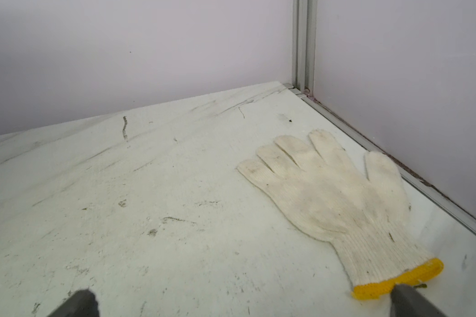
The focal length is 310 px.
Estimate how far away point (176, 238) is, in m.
0.273
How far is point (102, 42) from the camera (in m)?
0.473
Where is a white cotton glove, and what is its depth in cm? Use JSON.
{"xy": [349, 210], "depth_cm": 27.9}
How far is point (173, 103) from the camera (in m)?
0.516
